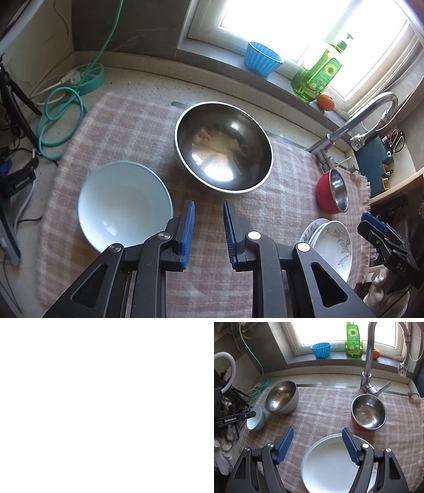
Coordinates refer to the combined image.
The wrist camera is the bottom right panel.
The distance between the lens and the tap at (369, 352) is 180 millimeters.
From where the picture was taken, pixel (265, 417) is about 308 millimeters away.
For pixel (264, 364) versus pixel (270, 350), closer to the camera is pixel (270, 350).
